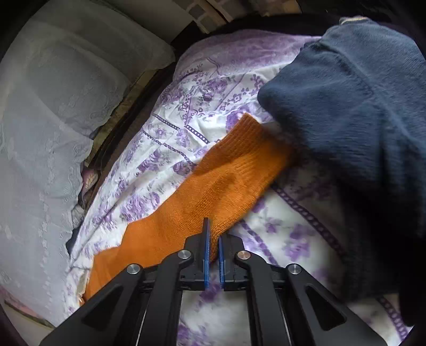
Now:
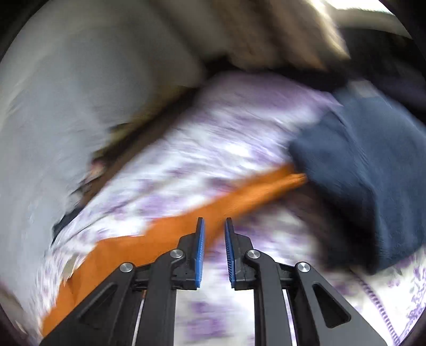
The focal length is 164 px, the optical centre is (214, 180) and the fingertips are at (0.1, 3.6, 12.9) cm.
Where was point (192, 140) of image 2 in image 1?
[167, 124]
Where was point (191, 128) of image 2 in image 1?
[165, 110]
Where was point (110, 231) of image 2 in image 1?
[104, 243]
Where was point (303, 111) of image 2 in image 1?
[283, 56]
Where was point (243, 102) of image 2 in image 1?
[216, 66]
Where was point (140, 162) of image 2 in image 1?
[120, 162]
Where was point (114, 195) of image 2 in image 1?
[103, 202]
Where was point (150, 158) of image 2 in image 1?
[128, 155]
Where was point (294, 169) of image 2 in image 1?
[280, 133]
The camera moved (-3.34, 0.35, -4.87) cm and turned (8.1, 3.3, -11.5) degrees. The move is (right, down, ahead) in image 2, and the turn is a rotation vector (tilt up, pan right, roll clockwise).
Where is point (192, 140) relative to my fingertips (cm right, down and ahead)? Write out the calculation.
In image 1: (167, 124)
Lens distortion: too large to triangulate
Depth ≈ 27.5 cm
Right of the camera = (x - centre x) * depth / focal length = (192 - 214) * 27.5 / 164 = -3.7 cm
Down from the camera = (y - centre y) * depth / focal length = (140 - 180) * 27.5 / 164 = -6.7 cm
From the fingertips = (right, down, depth) - fingertips = (-3.7, -6.7, 27.5) - (0.1, 3.6, 12.9) = (-3.8, -10.3, 14.6) cm
If I closed now, would that point be between the fingertips? no
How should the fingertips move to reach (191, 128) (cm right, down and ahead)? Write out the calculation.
In image 1: (165, 110)
Lens distortion: too large to triangulate
Depth ≈ 29.6 cm
Right of the camera ≈ -4.4 cm
Down from the camera ≈ -9.9 cm
From the fingertips = (right, down, depth) - fingertips = (-4.4, -9.9, 29.6) - (0.1, 3.6, 12.9) = (-4.5, -13.5, 16.7) cm
If I closed now, would that point be between the fingertips? no
